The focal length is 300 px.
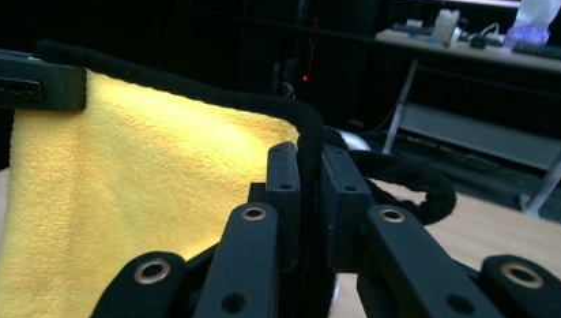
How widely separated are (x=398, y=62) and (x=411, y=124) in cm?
44.1

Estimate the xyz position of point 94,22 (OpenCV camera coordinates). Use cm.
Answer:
(-68.1, -49.9, 107.6)

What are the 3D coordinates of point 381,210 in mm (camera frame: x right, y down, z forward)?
(25, 13, 72)

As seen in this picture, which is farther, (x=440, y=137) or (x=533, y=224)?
(x=440, y=137)

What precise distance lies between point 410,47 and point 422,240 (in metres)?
1.082

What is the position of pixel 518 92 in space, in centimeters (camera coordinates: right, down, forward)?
(126.6, -35.6, 156.0)

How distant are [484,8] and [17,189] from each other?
1.640 meters

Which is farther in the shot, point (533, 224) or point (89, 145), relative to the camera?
point (533, 224)

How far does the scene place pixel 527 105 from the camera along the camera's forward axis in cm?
156.3

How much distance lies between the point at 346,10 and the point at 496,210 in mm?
1412

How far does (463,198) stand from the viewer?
1.528 ft

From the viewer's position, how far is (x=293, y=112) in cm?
10.8

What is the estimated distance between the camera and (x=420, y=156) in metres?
1.840

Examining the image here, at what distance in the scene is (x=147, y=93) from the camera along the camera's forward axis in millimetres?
146

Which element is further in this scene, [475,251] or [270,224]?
[475,251]

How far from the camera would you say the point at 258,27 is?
1242 millimetres

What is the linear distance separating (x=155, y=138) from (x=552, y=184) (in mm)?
1753

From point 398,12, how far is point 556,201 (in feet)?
4.360

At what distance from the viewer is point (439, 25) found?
1064 mm

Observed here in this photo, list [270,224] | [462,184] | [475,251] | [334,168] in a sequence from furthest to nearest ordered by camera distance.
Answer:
[462,184], [475,251], [334,168], [270,224]

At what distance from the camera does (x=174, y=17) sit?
131.1 centimetres

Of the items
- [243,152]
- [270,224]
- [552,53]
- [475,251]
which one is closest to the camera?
[270,224]

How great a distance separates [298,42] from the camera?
75.38 inches
